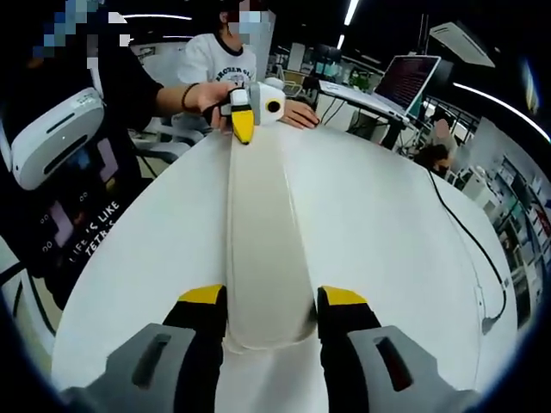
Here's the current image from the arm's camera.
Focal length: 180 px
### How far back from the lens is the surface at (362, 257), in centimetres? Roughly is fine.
The camera is 18 centimetres from the surface at (362, 257).

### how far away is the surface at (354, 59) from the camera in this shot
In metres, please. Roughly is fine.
That's 3.17 metres.

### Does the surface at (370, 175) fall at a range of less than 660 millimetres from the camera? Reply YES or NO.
YES

